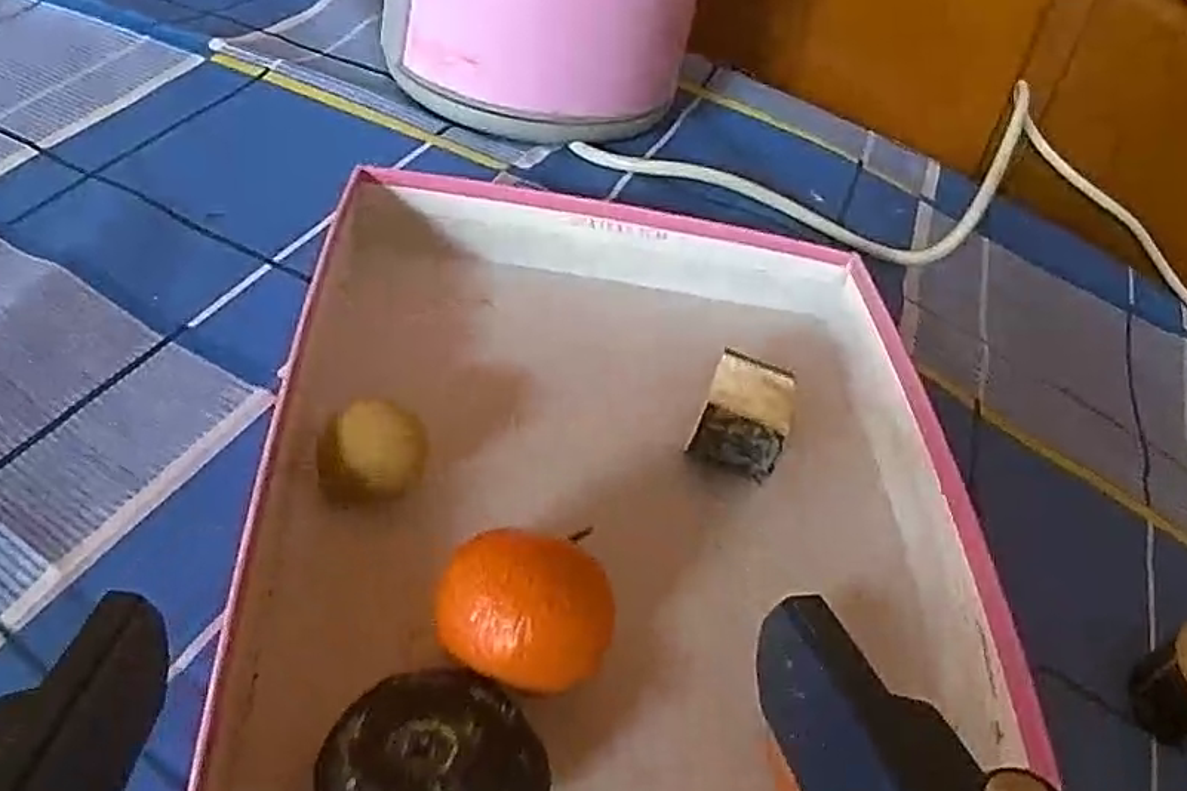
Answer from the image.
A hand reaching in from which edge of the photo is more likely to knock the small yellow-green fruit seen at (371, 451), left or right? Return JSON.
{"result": "left"}
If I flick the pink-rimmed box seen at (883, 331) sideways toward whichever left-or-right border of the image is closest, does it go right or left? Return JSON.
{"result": "right"}
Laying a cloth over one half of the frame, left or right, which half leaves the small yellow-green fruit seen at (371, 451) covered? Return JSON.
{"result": "left"}
